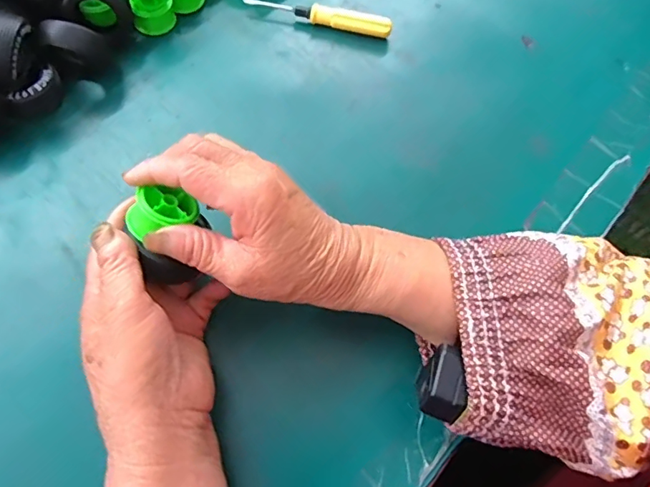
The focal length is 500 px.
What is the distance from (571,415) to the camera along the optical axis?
25.1 centimetres

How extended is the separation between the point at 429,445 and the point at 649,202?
2.927 ft

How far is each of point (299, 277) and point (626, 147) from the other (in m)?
0.293

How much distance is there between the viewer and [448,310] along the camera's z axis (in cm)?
26.6

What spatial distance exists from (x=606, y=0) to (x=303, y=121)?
1.025ft

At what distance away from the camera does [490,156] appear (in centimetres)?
37.5

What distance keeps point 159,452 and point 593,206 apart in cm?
32.5

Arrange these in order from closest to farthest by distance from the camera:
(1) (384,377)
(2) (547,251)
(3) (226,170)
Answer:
(3) (226,170), (2) (547,251), (1) (384,377)

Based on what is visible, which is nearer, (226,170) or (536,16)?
(226,170)

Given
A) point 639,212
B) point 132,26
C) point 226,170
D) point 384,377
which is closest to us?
point 226,170

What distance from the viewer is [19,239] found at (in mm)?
320

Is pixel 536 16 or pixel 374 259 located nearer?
pixel 374 259

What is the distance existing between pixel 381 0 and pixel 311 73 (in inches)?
4.20

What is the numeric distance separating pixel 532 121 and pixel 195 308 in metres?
0.291

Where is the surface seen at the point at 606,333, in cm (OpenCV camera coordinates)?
(14.1, 4.5, 25.7)

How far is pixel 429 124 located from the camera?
1.252 ft

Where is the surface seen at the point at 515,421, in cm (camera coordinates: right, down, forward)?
(9.1, 8.5, 24.5)

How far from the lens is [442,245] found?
28.7 cm

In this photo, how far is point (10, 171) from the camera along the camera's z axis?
35.0 cm

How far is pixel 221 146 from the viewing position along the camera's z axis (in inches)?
10.55

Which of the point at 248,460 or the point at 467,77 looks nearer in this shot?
the point at 248,460

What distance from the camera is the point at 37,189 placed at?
33.8 centimetres

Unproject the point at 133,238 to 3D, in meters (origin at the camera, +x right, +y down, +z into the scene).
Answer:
(-0.101, -0.003, 0.261)
